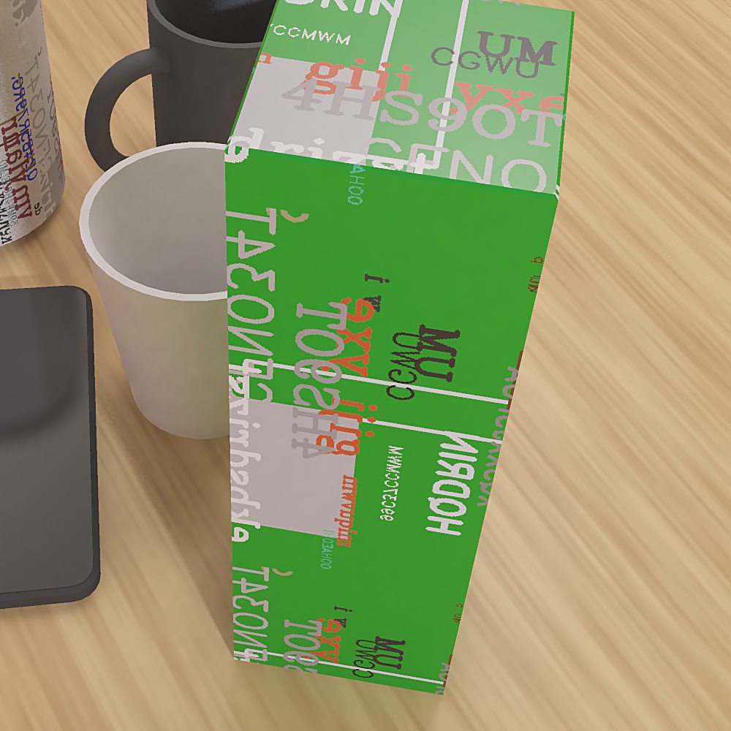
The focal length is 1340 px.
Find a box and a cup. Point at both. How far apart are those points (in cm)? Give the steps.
Box: at (381, 316), depth ≈ 30.4 cm
Cup: at (170, 251), depth ≈ 49.6 cm
Difference across the image ≈ 8.2 cm
Depth difference = 49.6 − 30.4 = 19.2 cm
Total distance = √(difference across the image² + depth difference²) = √(8.2² + 19.2²) = 20.9 cm
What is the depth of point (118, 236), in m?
0.472
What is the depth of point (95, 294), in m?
0.539
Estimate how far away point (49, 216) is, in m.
0.558
